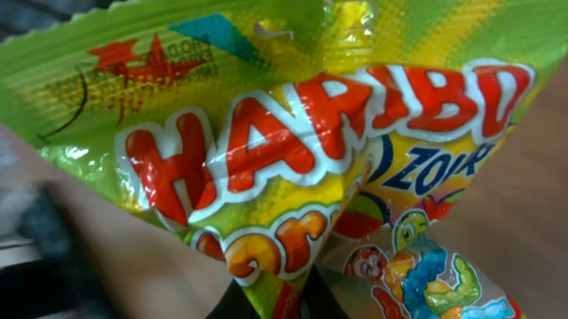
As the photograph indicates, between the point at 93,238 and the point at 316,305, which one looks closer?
the point at 316,305

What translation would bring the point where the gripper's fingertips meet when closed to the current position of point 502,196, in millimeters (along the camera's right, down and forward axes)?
(148, -10, 95)

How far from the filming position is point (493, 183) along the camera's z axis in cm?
19.3

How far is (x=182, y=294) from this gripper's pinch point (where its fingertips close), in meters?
0.24

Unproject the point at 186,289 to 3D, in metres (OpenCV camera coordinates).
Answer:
(-0.096, 0.133, 0.290)

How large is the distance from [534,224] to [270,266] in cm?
20.6

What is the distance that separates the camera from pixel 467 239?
0.20 metres

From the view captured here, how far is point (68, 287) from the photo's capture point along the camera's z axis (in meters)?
0.31

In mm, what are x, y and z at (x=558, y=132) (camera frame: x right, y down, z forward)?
(176, -17, 181)

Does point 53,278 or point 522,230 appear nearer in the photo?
point 522,230

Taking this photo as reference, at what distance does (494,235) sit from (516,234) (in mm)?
12

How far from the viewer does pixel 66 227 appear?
0.37 meters

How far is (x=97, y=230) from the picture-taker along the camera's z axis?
353mm

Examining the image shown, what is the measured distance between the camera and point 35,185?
407 millimetres

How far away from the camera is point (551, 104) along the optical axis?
7.24 inches

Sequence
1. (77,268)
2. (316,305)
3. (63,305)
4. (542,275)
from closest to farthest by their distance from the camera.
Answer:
(316,305)
(542,275)
(63,305)
(77,268)

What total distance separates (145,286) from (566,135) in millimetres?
388

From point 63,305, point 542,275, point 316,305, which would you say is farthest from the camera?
point 63,305

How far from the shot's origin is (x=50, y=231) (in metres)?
0.35

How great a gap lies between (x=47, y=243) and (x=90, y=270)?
0.06 m

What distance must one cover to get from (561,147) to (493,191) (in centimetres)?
4.6

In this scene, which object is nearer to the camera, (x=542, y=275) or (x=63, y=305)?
(x=542, y=275)

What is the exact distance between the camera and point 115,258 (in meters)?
0.34

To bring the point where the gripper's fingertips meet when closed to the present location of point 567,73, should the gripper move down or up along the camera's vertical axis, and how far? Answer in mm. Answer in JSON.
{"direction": "up", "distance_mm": 89}

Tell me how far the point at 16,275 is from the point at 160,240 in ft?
0.48

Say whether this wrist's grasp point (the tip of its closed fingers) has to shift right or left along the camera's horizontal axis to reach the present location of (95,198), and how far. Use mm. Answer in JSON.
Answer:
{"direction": "left", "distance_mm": 232}

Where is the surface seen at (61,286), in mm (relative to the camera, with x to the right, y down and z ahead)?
(-237, 139, 308)
